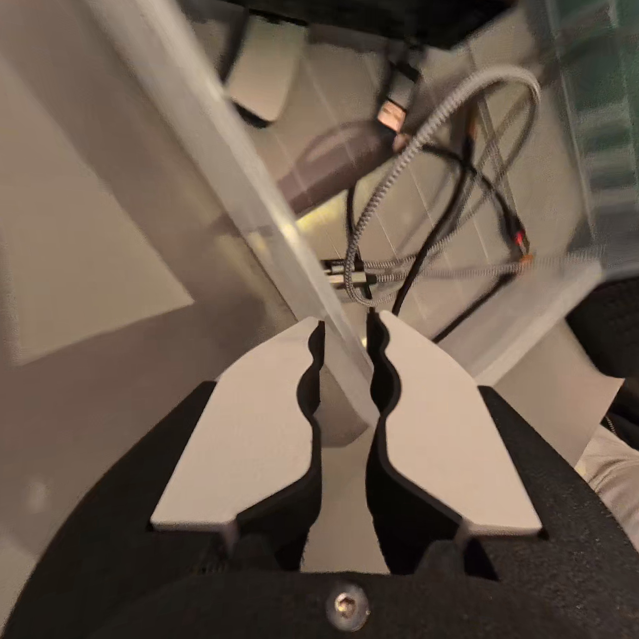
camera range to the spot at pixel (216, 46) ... 17.7 centimeters.
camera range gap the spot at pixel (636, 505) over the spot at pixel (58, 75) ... 19.2 centimeters.
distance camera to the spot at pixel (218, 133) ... 12.5 centimeters.
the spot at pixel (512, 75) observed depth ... 22.4 centimeters.
